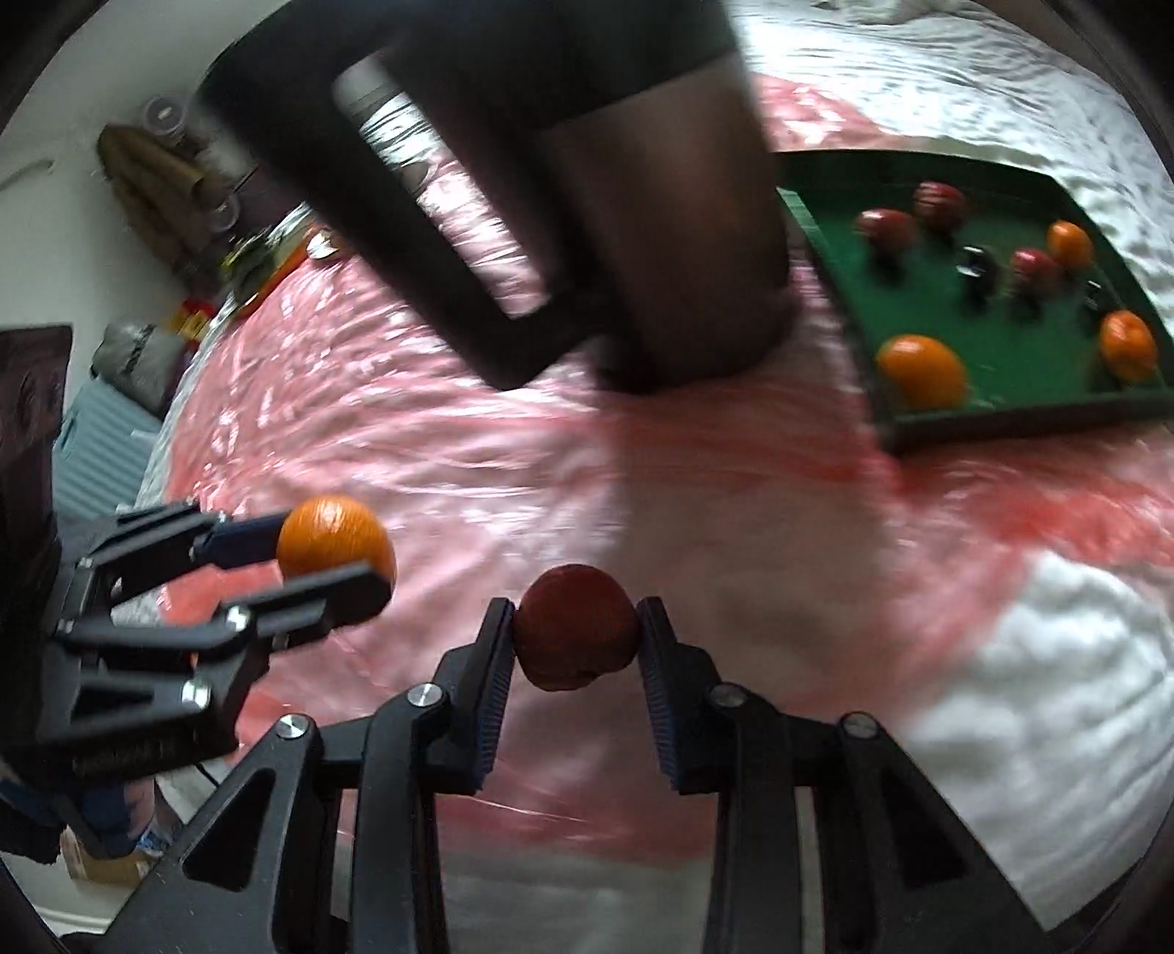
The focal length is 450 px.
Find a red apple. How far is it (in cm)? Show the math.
Pixel: (574, 635)
Edge pixels: (547, 571), (596, 679)
Size in the image = √((596 - 547)² + (679 - 571)²) = 119 px
Actual size ≈ 3.0 cm
Depth = focal length × actual size / size in the image = 450 × 3.0 / 119 = 11.3 cm
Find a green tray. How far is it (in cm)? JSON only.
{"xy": [843, 253], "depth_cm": 20.8}
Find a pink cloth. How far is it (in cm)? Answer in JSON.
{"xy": [439, 439], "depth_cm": 23.4}
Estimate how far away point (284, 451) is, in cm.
29.3
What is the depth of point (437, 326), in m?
0.12
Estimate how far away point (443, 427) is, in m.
0.24
